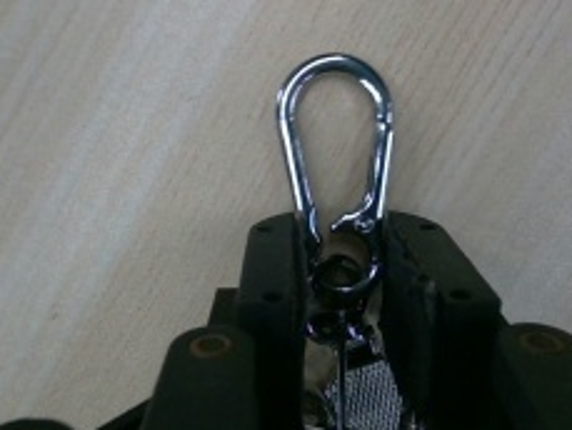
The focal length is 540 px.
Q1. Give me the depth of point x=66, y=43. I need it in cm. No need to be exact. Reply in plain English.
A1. In this image, the depth of point x=66, y=43 is roughly 11 cm.

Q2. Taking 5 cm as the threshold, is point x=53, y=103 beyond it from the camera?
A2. Yes

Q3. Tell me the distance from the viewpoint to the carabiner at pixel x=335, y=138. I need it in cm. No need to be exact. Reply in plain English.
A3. The z-distance from the camera to the carabiner at pixel x=335, y=138 is 11 cm.

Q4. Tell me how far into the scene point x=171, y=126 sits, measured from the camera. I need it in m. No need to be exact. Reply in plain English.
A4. Seen from the camera, point x=171, y=126 lies at a depth of 0.11 m.

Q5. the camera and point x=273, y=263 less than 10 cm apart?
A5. Yes

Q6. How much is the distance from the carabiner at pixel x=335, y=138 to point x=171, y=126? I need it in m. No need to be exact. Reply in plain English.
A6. The distance separating the carabiner at pixel x=335, y=138 and point x=171, y=126 is roughly 0.03 m.

